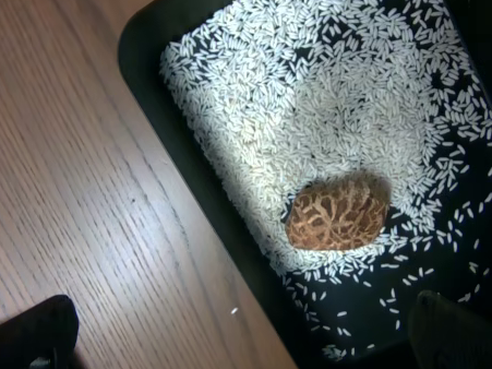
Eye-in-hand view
[request] Is the brown round food scrap less than 3 inches away from the gripper tips or not? True or false?
[reply] false
